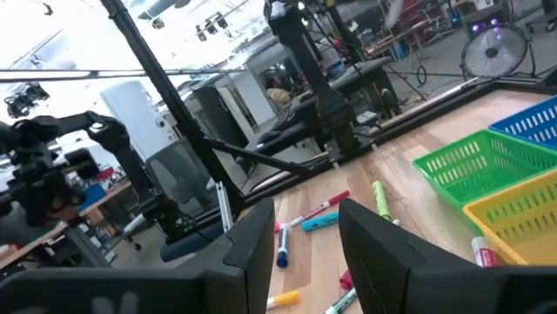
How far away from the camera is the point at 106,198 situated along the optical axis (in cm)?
339.9

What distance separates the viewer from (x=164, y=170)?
239.2 centimetres

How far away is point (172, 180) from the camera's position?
7.954 feet

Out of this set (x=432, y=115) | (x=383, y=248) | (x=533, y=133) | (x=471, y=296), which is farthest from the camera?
(x=432, y=115)

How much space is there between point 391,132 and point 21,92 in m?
4.72

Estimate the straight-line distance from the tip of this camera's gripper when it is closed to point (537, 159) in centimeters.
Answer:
34.8

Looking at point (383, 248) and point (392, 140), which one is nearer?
point (383, 248)

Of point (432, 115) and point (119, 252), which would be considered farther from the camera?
point (119, 252)

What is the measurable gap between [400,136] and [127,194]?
3.88 m

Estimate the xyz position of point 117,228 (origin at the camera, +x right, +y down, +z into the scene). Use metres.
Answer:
(-2.102, 0.885, 3.635)

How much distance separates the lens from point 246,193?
885mm

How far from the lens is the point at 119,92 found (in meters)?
3.50

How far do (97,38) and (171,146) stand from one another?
2.26 meters

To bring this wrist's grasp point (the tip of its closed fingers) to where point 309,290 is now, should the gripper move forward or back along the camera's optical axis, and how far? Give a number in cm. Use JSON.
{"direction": "forward", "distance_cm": 27.1}

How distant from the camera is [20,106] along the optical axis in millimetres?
3652

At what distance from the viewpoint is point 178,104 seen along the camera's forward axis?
747mm

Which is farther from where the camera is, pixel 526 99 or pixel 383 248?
pixel 526 99

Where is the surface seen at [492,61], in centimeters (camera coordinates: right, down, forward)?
(216.8, -99.8, 286.6)

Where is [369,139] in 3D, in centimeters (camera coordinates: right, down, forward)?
(22.9, -4.9, 72.3)

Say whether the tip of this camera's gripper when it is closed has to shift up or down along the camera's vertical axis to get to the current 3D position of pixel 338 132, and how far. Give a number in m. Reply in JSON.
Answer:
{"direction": "up", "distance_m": 0.089}

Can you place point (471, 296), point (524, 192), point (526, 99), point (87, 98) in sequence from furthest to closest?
point (87, 98)
point (526, 99)
point (524, 192)
point (471, 296)

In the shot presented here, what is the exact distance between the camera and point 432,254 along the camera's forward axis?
2.47 inches

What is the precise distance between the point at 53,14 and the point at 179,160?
2.63 m

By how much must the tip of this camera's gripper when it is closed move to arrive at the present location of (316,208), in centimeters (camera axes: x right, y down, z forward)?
(6.4, 8.0, 46.7)

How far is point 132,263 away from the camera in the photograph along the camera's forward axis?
340.7 centimetres

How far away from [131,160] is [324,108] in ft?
1.88

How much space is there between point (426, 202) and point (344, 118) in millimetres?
346
